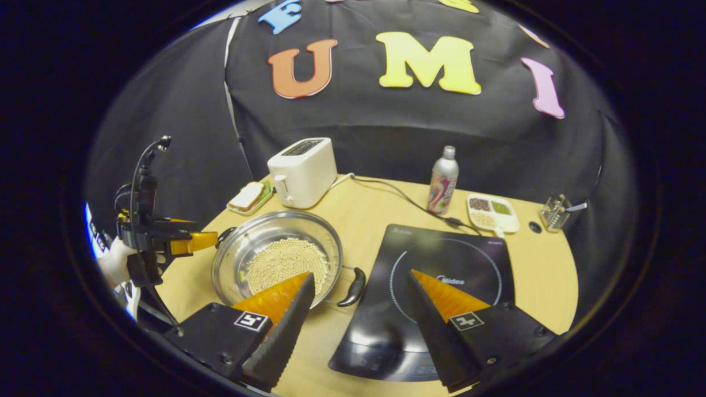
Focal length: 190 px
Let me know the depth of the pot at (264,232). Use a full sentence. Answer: The range from the camera to the pot at (264,232) is 39.8 cm.
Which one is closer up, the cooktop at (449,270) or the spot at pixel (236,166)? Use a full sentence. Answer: Between the cooktop at (449,270) and the spot at pixel (236,166), the lens is nearest to the cooktop at (449,270).
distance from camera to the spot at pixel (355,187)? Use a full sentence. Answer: The distance between the camera and the spot at pixel (355,187) comes out to 67.2 cm.
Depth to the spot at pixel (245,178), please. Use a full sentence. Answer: From where the picture was taken, the spot at pixel (245,178) is about 102.8 cm away.
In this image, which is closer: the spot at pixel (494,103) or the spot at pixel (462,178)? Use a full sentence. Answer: In the depth comparison of the spot at pixel (494,103) and the spot at pixel (462,178), the closer one is the spot at pixel (494,103).
